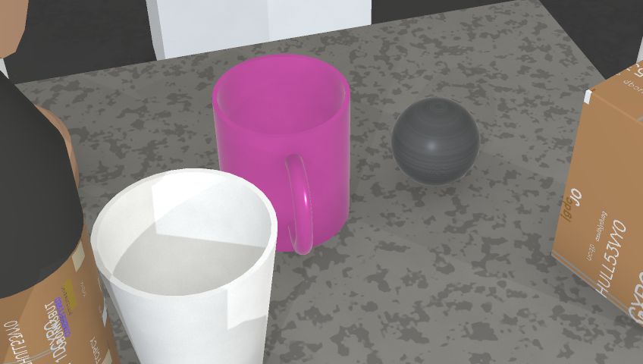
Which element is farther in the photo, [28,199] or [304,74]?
[304,74]

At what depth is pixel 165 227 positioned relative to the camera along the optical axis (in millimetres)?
504

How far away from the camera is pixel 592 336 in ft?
1.780

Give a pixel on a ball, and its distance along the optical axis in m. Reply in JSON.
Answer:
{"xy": [435, 141], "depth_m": 0.596}

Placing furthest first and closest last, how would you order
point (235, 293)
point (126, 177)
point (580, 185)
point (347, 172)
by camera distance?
point (126, 177) → point (347, 172) → point (580, 185) → point (235, 293)

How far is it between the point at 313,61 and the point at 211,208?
13.3cm

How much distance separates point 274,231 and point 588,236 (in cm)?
19.9

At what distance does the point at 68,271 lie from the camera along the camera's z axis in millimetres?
389

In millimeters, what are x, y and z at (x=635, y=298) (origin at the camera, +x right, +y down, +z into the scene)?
(176, 65, 541)

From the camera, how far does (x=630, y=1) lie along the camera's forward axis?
6.572 feet

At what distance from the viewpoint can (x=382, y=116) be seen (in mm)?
691

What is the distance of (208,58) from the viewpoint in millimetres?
747

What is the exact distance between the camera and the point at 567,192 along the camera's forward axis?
55.0 centimetres

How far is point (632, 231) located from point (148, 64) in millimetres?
391

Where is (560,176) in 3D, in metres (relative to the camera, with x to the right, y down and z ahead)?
(0.159, -0.004, 0.642)

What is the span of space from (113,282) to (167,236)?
0.250 ft

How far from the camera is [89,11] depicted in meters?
2.003

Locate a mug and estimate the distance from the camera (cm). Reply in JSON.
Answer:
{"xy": [290, 158], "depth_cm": 53.8}
